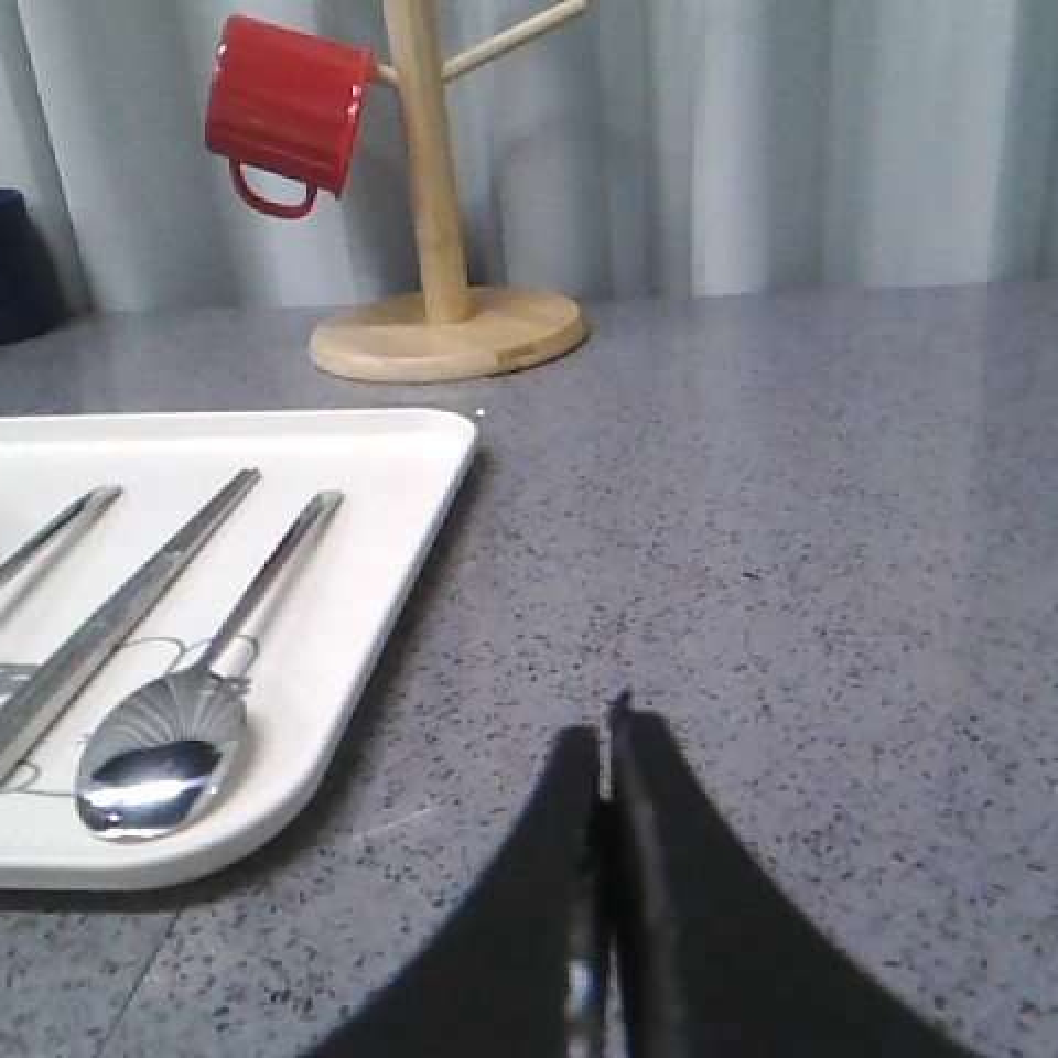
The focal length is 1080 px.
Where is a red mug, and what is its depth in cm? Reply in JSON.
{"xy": [287, 87], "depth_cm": 49.6}
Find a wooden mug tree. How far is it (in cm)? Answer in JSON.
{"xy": [455, 329], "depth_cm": 57.5}
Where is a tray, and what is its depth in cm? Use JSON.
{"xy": [9, 472], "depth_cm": 44.9}
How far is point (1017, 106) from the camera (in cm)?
59.6
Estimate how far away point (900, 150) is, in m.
0.618
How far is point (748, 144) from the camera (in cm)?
61.8
